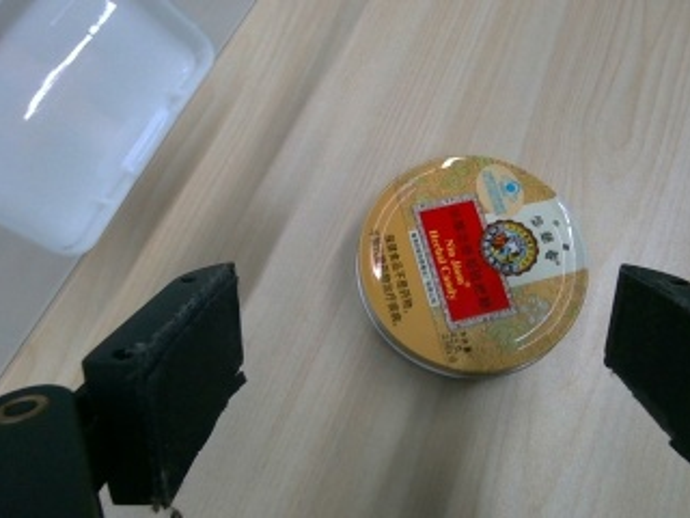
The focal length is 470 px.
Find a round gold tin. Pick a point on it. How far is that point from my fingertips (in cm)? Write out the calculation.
Where the fingertips would meet: at (423, 290), depth ~ 11.4 cm
Round gold tin: at (473, 264), depth ~ 14.1 cm
Forward = object depth - fingertip depth = 14.1 - 11.4 = 2.7 cm
Right of the fingertips ~ 1.7 cm
Down from the fingertips ~ -0.6 cm
Distance = sqrt(forward**2 + right**2 + down**2) = sqrt(2.7**2 + 1.7**2 + (-0.6)**2) = 3.2 cm
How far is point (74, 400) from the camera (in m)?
0.063
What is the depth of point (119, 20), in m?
0.121
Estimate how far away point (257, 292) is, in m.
0.163
